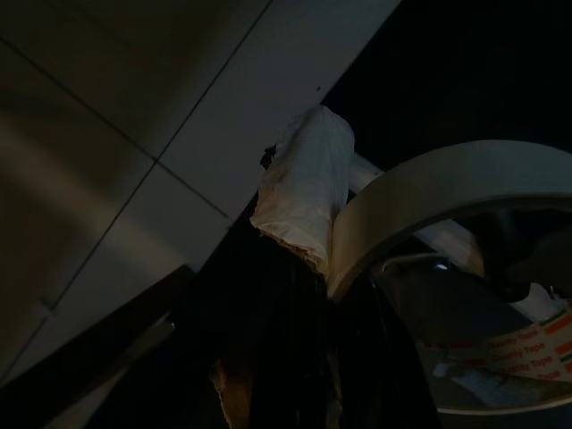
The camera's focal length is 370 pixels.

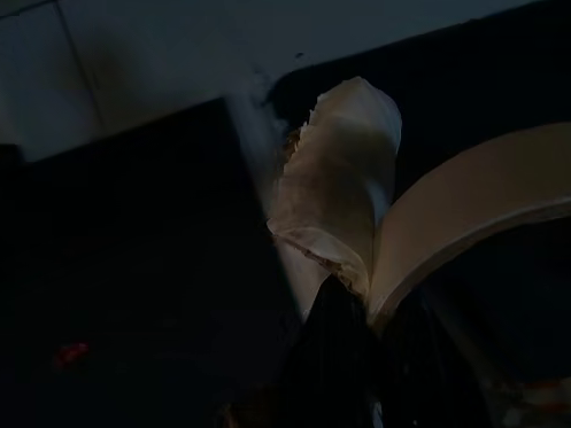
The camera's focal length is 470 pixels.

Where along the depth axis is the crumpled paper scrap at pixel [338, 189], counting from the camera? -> About 102 mm
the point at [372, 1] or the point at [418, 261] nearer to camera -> The point at [418, 261]
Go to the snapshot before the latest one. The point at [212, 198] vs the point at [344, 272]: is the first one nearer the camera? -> No
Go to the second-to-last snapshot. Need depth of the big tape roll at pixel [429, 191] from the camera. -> About 76 mm
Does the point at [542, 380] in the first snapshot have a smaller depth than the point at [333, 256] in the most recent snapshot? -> No
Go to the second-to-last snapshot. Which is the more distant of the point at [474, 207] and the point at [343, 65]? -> The point at [343, 65]
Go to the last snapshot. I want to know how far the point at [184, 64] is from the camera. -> About 610 mm
